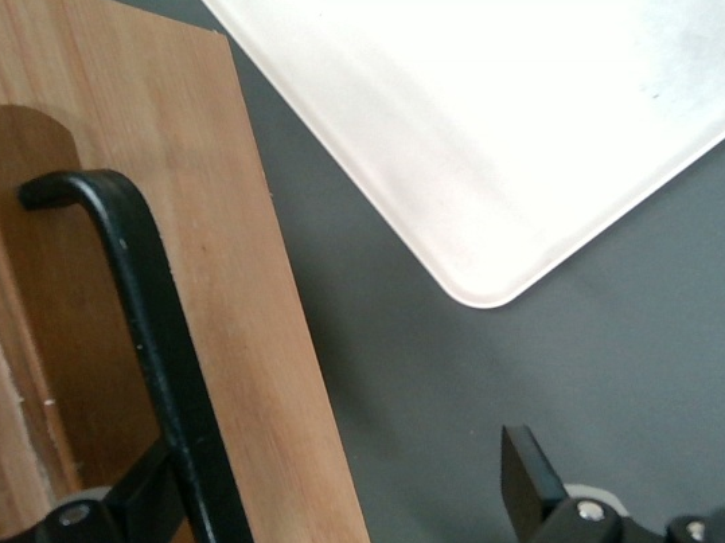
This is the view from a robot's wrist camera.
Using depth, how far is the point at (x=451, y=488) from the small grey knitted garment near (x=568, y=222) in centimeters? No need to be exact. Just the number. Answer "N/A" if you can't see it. N/A
What's the depth to the point at (x=405, y=121) in centimeters? No need to be exact. Just the number. 37
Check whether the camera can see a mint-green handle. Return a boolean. False
